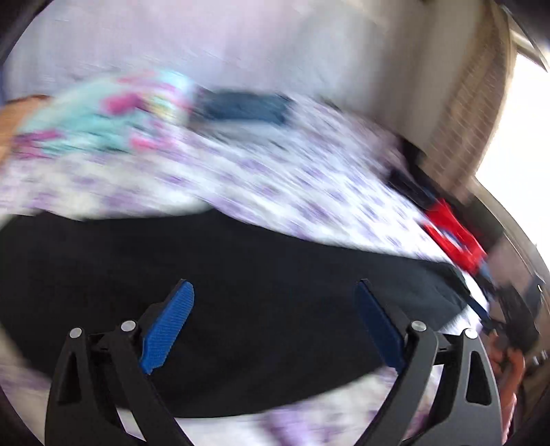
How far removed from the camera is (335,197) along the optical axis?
430 mm

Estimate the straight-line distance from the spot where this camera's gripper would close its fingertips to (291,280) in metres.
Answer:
0.10

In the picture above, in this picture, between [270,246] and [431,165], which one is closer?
[270,246]

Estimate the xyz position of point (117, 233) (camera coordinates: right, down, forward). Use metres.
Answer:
(-0.157, 0.007, 0.173)

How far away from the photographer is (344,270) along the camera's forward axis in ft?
0.85

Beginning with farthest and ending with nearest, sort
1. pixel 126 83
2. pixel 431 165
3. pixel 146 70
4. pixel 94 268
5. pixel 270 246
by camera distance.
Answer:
pixel 431 165 → pixel 146 70 → pixel 126 83 → pixel 270 246 → pixel 94 268

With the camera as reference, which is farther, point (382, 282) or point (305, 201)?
point (305, 201)

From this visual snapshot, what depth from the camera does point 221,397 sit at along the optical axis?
0.357 feet

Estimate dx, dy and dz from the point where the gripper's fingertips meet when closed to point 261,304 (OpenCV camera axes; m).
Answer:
(-0.011, 0.038, 0.056)

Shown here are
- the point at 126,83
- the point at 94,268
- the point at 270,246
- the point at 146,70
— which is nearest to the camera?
the point at 94,268

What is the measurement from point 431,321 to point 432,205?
0.51 meters

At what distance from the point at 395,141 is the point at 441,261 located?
2.365 feet

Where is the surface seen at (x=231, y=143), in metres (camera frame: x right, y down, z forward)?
(-0.099, -0.196, 0.472)

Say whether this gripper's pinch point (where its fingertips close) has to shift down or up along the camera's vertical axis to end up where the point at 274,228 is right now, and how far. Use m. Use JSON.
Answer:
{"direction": "up", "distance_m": 0.032}

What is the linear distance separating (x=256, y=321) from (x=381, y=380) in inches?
6.04

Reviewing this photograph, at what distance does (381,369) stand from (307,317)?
0.353 feet

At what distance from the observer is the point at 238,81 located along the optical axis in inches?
24.97

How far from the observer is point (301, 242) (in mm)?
276

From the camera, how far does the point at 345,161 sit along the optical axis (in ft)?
2.17

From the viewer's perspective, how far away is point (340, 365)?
0.529 feet

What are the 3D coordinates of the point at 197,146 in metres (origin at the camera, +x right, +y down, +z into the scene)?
(-0.159, -0.168, 0.406)

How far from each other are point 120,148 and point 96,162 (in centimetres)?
5.5

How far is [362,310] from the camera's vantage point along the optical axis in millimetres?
91

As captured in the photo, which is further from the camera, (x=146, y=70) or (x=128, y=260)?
(x=146, y=70)

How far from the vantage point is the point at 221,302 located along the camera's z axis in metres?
0.17

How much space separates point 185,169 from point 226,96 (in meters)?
0.27

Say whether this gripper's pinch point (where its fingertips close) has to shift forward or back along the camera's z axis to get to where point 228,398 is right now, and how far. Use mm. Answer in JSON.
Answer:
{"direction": "back", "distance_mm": 20}
